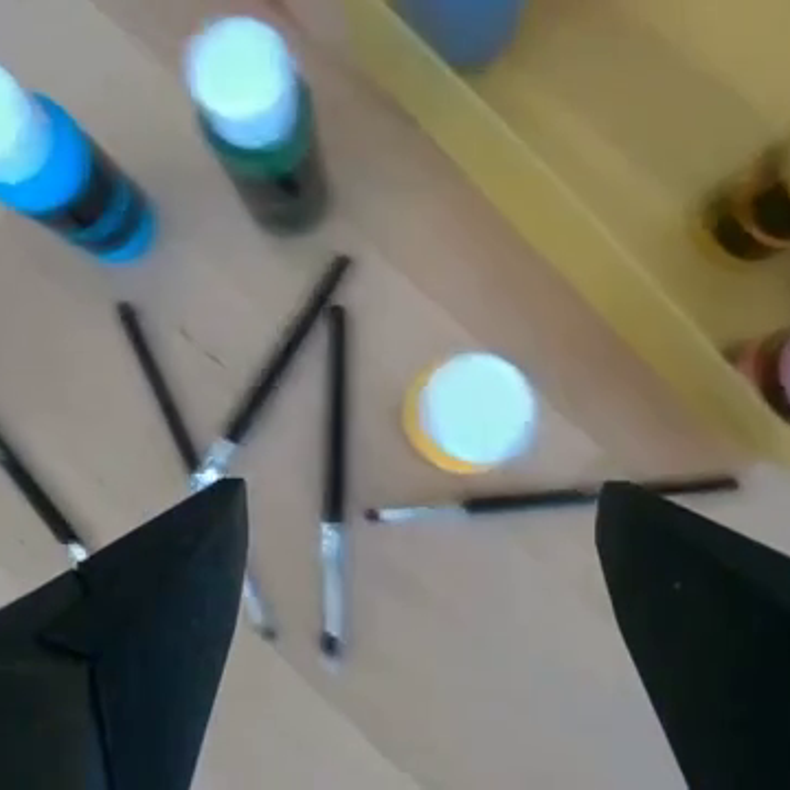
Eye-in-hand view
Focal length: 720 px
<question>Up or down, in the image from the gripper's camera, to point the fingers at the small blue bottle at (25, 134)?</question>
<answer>Up.</answer>
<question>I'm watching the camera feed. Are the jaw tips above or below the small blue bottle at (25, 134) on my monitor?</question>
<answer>Below.</answer>
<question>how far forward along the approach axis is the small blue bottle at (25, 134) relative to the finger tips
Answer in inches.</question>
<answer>4.2 inches.</answer>
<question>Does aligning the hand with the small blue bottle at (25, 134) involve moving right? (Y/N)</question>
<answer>N.</answer>
